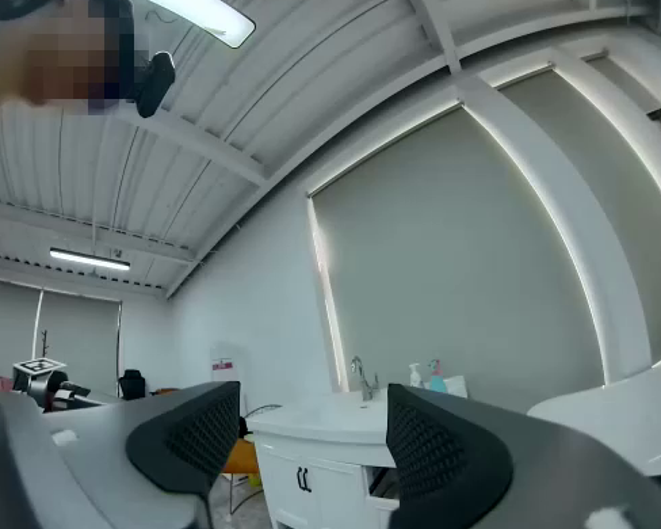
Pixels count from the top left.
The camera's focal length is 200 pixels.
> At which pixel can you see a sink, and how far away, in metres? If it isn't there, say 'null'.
(327, 422), 0.7 meters
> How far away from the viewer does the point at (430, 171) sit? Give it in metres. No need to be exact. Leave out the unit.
1.4
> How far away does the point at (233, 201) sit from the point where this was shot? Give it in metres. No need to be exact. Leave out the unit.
2.3
